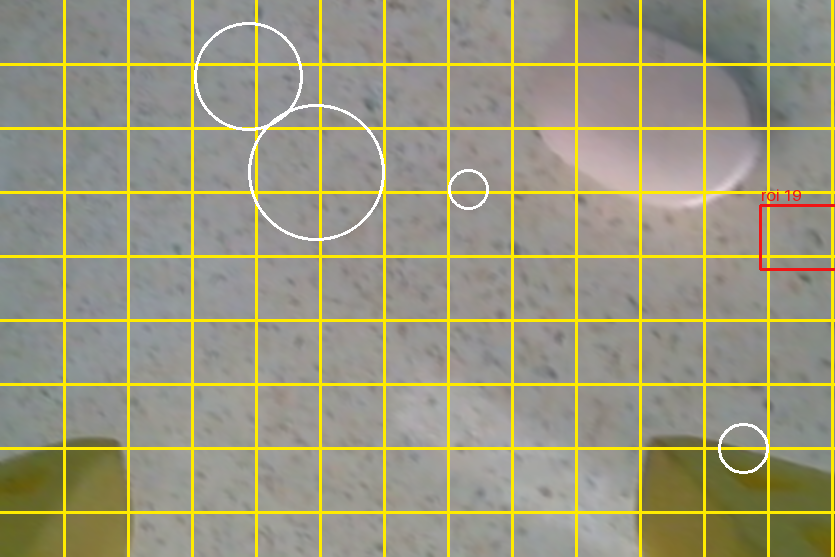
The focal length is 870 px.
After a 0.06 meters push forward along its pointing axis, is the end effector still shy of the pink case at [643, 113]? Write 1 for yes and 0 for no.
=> 1
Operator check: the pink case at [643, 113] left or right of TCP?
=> Right.
